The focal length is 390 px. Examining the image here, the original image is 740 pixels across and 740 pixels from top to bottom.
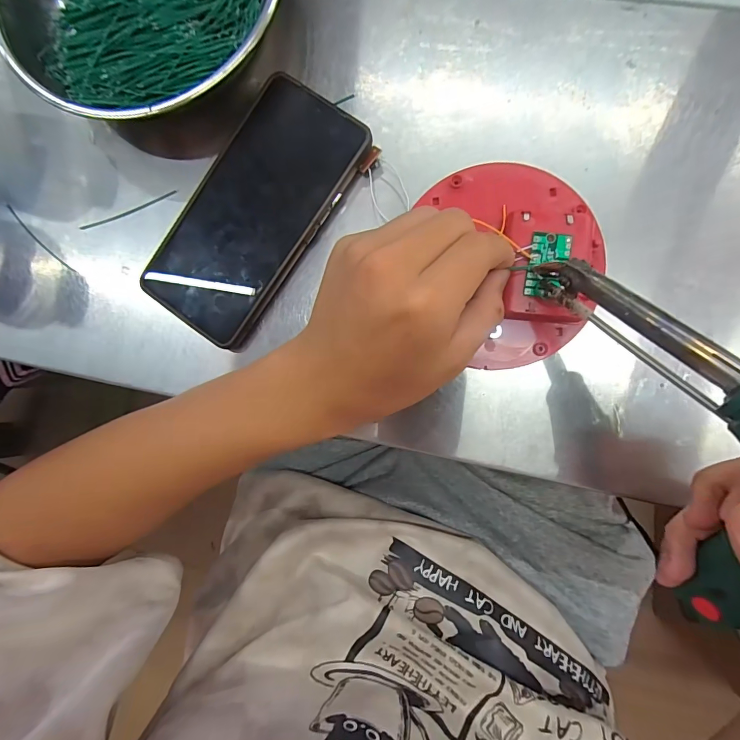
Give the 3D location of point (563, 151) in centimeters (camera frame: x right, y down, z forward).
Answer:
(12.0, -13.5, 24.1)

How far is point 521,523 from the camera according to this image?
1.132ft

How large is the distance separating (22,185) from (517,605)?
0.551m

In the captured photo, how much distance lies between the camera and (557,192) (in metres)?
0.234

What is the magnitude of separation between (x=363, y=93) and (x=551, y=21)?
0.413ft

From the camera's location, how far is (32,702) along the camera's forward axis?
171 mm

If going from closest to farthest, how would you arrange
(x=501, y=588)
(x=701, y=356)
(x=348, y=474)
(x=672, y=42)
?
1. (x=701, y=356)
2. (x=672, y=42)
3. (x=501, y=588)
4. (x=348, y=474)

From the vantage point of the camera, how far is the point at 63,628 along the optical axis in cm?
20.1

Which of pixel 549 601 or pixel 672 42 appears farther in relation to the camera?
pixel 549 601

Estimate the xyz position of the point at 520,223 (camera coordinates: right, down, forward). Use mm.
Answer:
(85, -83, 220)

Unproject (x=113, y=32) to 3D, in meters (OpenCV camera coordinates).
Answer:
(-0.160, -0.210, 0.242)

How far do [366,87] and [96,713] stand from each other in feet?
1.165

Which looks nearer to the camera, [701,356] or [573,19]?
[701,356]

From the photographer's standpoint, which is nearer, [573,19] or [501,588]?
[573,19]

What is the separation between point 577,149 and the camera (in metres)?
0.240

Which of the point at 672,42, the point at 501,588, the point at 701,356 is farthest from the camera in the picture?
the point at 501,588

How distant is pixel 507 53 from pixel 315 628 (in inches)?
16.09

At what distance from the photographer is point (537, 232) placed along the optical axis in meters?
0.217

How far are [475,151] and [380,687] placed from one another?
36.5cm

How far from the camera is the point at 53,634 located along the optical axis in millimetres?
196

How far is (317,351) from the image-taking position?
0.199 meters

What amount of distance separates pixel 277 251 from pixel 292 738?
0.285m

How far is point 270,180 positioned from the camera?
240 mm
